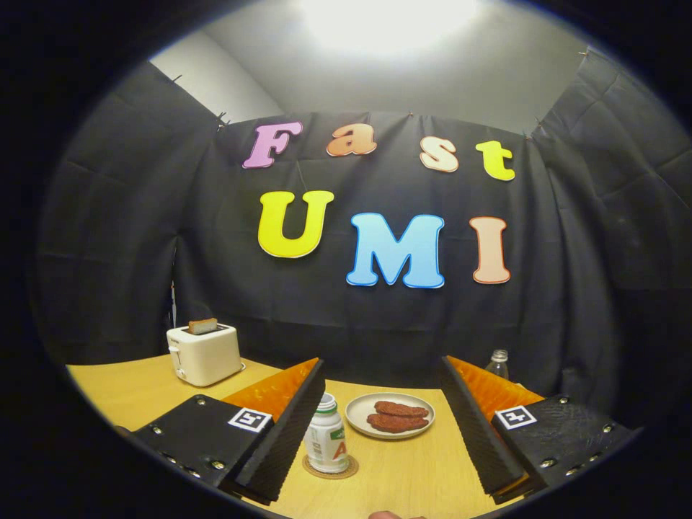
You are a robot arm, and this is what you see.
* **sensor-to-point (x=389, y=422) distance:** 0.385 metres
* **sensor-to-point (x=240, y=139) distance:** 1.075 metres
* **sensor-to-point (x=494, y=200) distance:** 0.799 metres
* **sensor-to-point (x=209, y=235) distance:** 0.992 metres
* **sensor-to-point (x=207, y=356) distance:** 0.515 metres
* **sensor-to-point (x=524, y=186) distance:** 0.760 metres
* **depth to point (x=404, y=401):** 0.478 metres
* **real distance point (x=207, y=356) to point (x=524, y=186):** 1.347 metres
